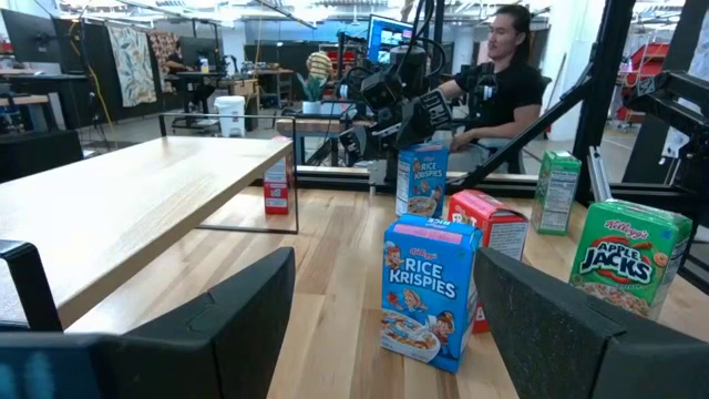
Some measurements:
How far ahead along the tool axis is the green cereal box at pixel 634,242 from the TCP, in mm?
204 millimeters.
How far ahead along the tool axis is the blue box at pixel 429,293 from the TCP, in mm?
154 millimeters.
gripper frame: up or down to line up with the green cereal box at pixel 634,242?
Down.
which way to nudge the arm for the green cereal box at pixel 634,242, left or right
Right.
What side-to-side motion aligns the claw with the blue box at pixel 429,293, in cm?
Right 5 centimeters.
